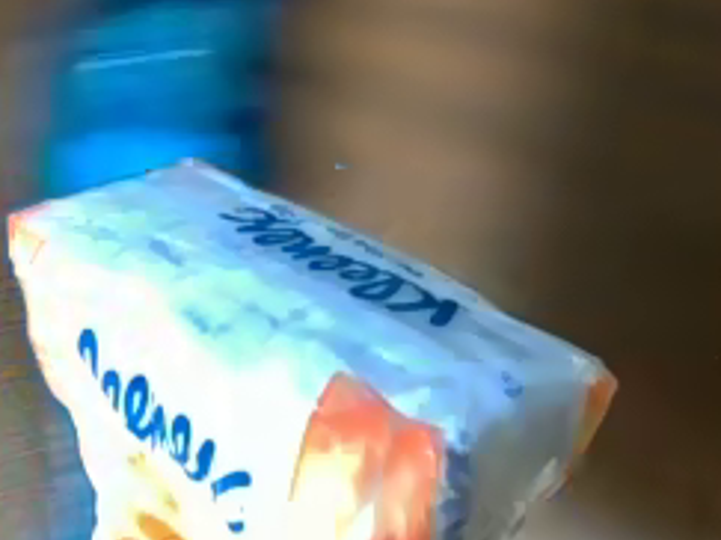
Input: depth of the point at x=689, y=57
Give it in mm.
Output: Approx. 112mm
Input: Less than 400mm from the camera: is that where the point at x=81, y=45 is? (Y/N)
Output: Y
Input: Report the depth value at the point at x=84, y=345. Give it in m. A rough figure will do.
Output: Approx. 0.09m
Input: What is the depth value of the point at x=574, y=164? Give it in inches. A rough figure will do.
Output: Approx. 5in
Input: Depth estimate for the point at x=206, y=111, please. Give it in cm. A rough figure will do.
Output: Approx. 18cm
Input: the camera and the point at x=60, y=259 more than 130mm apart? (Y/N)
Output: N
